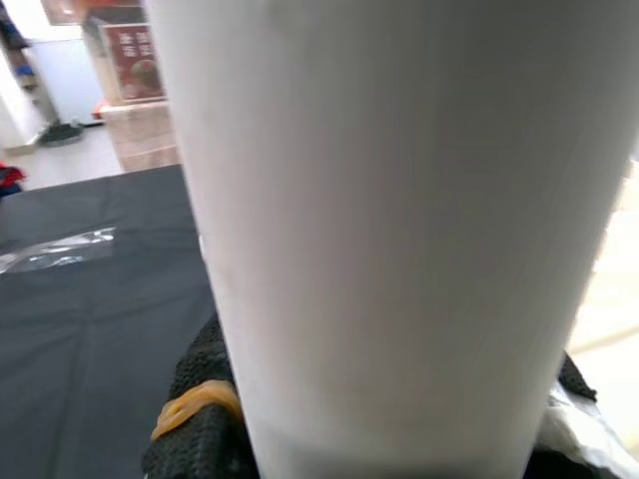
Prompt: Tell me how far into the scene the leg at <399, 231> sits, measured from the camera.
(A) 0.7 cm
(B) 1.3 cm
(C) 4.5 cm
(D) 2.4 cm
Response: (C)

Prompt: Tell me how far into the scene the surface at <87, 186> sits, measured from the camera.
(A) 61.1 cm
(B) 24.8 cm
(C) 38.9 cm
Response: (A)

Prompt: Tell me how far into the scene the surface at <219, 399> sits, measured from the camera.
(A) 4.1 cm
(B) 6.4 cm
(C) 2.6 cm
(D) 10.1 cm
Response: (B)

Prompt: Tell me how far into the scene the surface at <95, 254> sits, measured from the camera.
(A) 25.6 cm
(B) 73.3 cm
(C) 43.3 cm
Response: (C)

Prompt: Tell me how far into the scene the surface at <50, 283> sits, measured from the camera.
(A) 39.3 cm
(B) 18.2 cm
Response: (A)

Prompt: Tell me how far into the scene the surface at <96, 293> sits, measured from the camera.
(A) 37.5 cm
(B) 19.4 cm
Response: (A)

